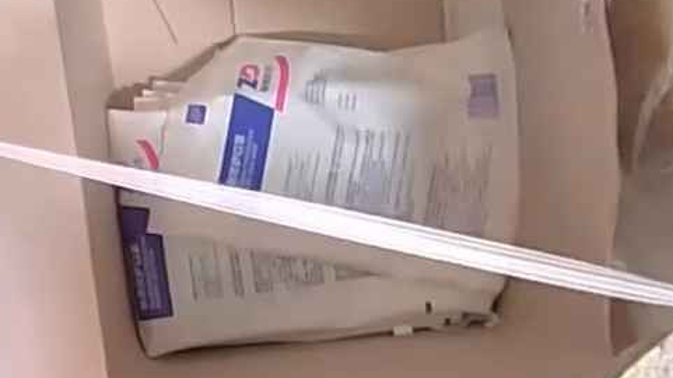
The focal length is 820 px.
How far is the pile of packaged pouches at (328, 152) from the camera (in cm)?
43.3
